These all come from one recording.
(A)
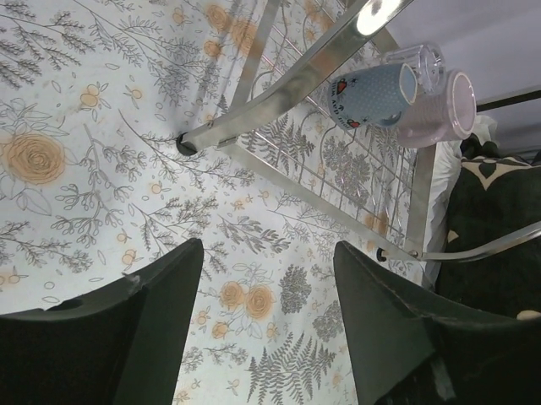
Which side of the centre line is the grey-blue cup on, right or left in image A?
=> right
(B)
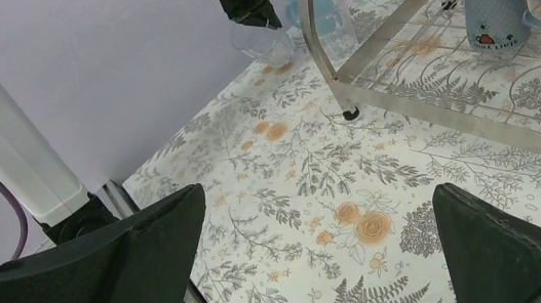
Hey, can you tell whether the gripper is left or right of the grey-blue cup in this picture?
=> left
